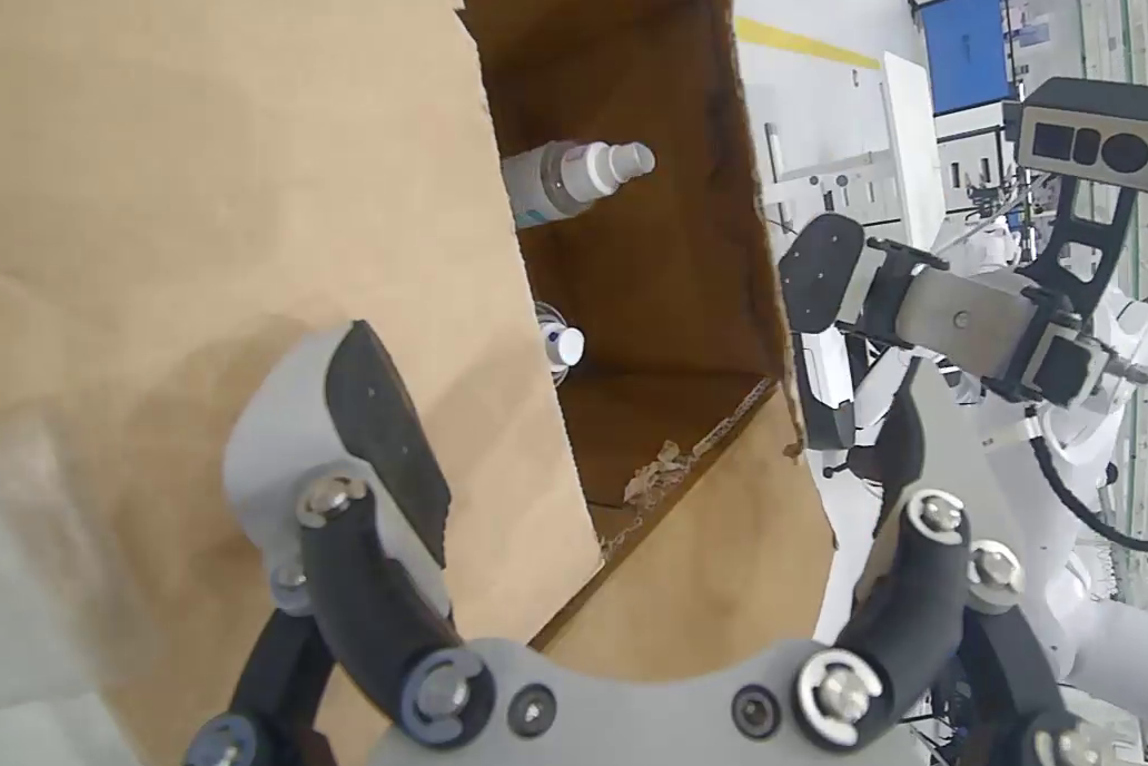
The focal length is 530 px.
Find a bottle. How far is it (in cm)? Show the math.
Location: (551, 183)
Edges: (571, 142), (589, 206)
Span in the image = √((589 - 571)² + (206 - 142)²) = 66 px
Actual span ≈ 3.3 cm
Depth = focal length · actual span / span in the image = 530 · 3.3 / 66 = 26.5 cm
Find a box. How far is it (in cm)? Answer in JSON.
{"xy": [235, 72], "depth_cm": 10.0}
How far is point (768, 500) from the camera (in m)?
0.284
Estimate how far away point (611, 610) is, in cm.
19.0
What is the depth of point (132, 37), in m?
0.087
